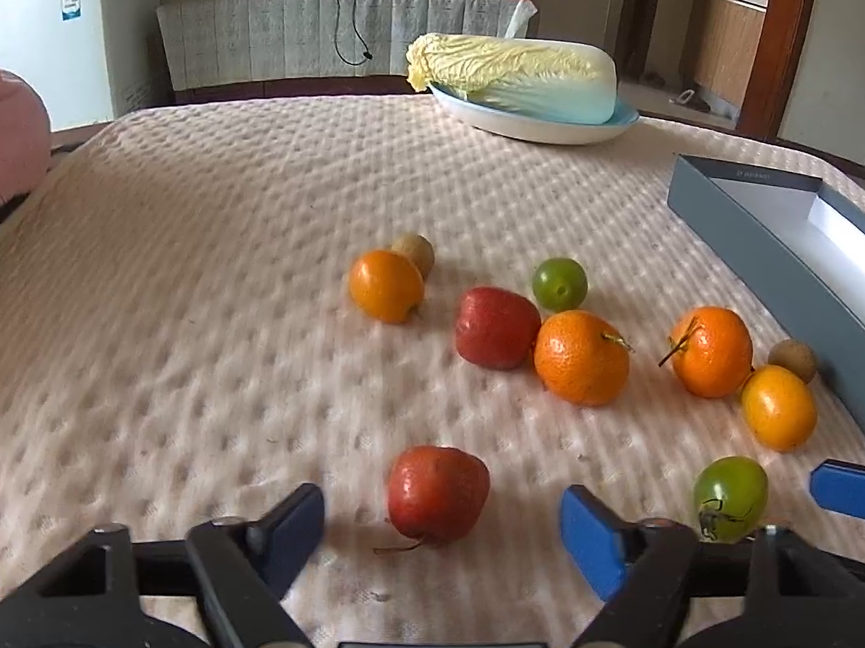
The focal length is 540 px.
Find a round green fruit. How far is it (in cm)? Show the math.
Pixel: (560, 282)
Edges: (531, 290), (587, 279)
Size in pixels = sqrt((587 - 531)**2 + (290 - 279)**2) = 57 px
Actual size ~ 2.7 cm
Distance from the camera = focal length * actual size / size in pixels = 540 * 2.7 / 57 = 25.6 cm
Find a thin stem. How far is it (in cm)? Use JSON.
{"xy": [418, 545], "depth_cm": 16.2}
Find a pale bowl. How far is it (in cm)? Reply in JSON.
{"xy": [517, 126], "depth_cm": 41.0}
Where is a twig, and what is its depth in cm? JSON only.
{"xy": [680, 344], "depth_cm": 21.4}
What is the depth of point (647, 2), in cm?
269.5
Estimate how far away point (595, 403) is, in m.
0.208
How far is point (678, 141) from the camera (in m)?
0.510
